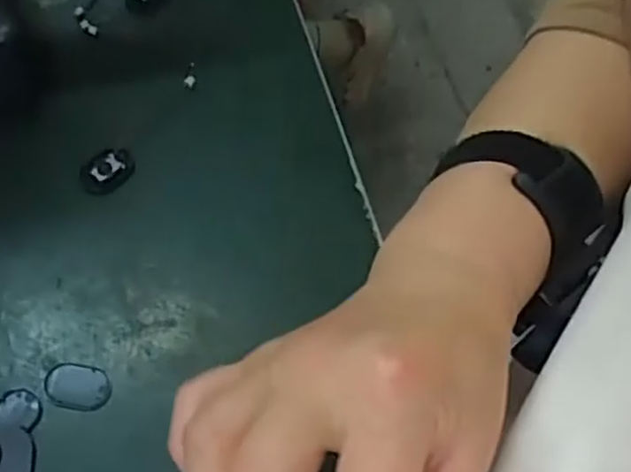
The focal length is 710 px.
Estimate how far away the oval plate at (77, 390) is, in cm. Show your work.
Endpoints: (43, 387), (112, 387)
Actual size ~ 2.9 cm
Size in the image = 112 - 43 = 69 px
Depth = focal length * actual size / size in the image = 710 * 2.9 / 69 = 29.8 cm
